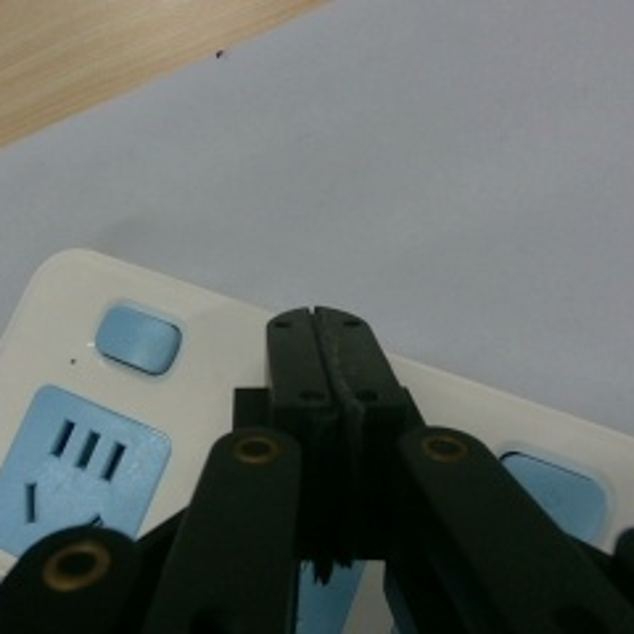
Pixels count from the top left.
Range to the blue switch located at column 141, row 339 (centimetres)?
Approximately 12.0 cm.
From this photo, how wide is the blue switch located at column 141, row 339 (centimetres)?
I'd estimate 1.2 cm.
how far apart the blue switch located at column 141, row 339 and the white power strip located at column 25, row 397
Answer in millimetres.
It comes to 29 mm.
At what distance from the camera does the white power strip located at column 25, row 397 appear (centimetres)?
It's roughly 12.3 cm from the lens.
